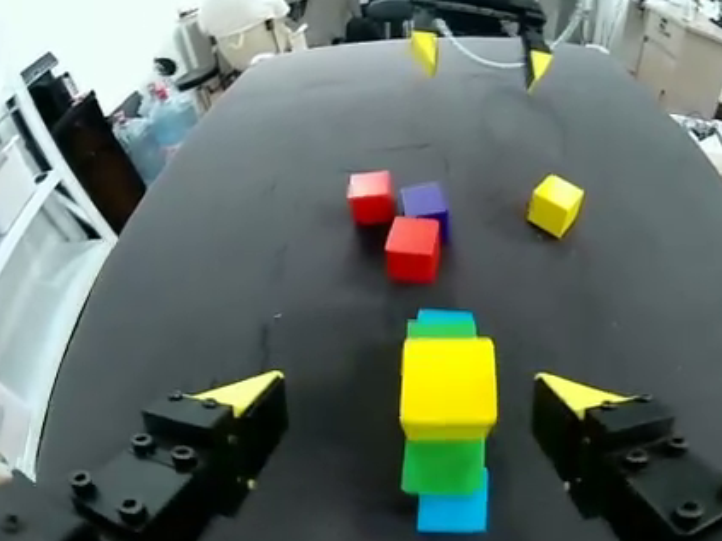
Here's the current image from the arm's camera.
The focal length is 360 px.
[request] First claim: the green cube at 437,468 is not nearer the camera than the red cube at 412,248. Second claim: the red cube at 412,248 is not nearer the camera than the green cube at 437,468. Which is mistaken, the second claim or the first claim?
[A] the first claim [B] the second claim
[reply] [A]
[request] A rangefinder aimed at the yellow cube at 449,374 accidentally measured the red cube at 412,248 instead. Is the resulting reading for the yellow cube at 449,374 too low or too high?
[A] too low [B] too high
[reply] [B]
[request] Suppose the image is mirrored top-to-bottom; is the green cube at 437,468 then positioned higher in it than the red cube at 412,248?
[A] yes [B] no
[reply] [A]
